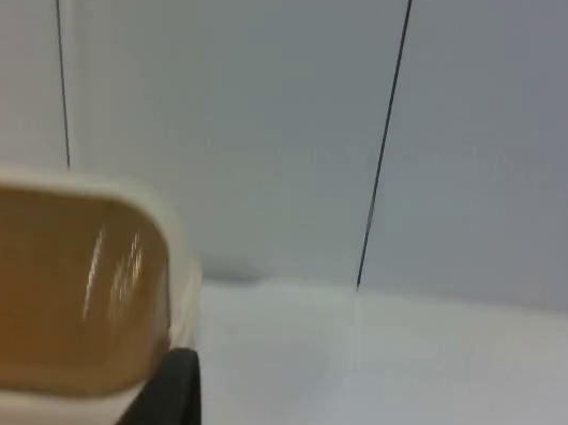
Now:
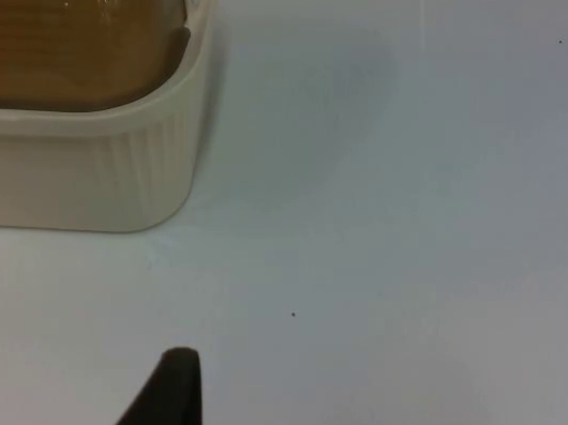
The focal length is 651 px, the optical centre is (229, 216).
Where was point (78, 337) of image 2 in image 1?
out of view
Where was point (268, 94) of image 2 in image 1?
[230, 380]
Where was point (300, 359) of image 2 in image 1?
out of view
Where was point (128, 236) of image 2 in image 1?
out of view
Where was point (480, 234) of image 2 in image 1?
out of view
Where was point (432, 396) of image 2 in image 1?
out of view
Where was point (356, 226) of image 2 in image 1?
out of view
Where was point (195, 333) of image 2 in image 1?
out of view
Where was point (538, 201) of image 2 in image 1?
out of view
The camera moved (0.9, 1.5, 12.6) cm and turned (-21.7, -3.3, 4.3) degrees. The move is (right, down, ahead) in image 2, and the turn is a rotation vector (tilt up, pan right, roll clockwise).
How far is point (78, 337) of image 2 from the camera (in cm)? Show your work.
Match in image 1: out of view, so can't triangulate
Depth ≈ 44.3 cm
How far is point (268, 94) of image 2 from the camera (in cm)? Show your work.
Match in image 1: (230, 380)
Lens distortion: small
With the camera's turn undone = (230, 380) rotated by (21.7, 3.3, -4.3) degrees = (270, 128)
Parallax in y = 128 - 94 = 34 px
Pixels from centre = 128 - 216 = -88 px
Depth = (focal length * move down - pixels from centre * move ahead) / parallax = (651 * 1.5 - (-88) * 12.6) / 34 = (976.5 - (-1108.8)) / 34 = 2085.3 / 34 = 61.3 cm
